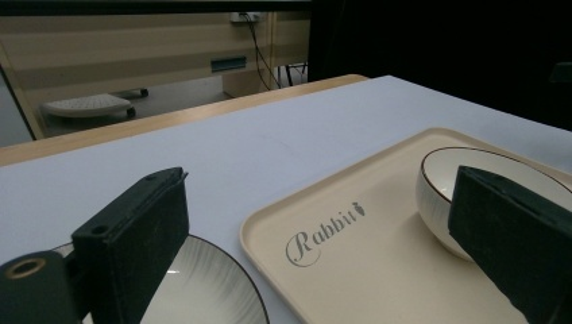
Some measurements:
What distance separates the bowl at (444, 182) from the camera?
[A] 16.9cm [B] 46.3cm [C] 10.2cm [D] 28.0cm
Answer: [D] 28.0cm
Is point (273, 180) set back farther from the camera than point (275, 258)?
[A] Yes [B] No
Answer: [A] Yes
Tell me how far it is between the bowl at (444, 182) and point (433, 174).
Answer: 1.6cm
What's the camera depth reading for point (294, 224)?
[A] 17.2cm [B] 42.3cm [C] 26.9cm
Answer: [C] 26.9cm
In terms of depth, which comes first from the camera: point (426, 273) or point (433, 174)?
[A] point (426, 273) [B] point (433, 174)
Answer: [A] point (426, 273)
